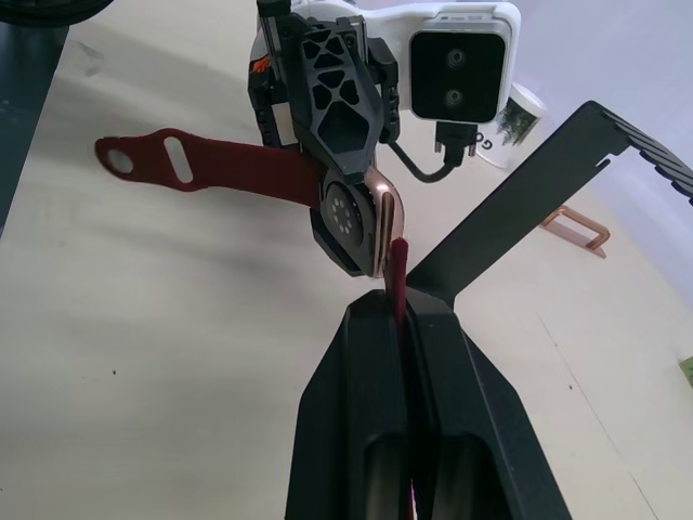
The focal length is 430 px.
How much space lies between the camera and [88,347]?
179mm

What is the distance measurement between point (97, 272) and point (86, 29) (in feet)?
0.792

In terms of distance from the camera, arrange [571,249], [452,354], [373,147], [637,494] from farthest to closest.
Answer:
[571,249] > [637,494] > [373,147] > [452,354]

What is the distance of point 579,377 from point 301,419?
1.216 ft

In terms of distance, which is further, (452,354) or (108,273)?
(108,273)

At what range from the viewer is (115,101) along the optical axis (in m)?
0.293

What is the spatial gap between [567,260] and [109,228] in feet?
1.620

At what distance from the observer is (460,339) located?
0.070 meters

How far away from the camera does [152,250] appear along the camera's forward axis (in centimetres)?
22.7

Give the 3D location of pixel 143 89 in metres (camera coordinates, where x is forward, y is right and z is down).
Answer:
(0.316, -0.154, -0.128)

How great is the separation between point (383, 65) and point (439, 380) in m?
0.150

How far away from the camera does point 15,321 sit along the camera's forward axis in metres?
0.171

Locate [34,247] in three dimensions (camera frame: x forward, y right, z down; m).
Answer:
(0.196, -0.146, -0.006)

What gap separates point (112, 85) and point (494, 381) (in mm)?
336

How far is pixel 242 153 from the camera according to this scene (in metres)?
0.149

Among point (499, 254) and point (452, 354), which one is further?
point (499, 254)

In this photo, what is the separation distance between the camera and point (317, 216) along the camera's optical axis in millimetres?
160

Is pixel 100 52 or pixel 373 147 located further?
pixel 100 52

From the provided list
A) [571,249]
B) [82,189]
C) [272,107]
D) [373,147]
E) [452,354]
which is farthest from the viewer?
[571,249]

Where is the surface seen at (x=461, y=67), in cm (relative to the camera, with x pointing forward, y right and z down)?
(18.9, 5.1, -8.6)

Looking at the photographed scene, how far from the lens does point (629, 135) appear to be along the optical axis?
7.89 inches

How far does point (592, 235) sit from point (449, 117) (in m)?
0.493

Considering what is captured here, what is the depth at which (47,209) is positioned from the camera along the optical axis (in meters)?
0.212
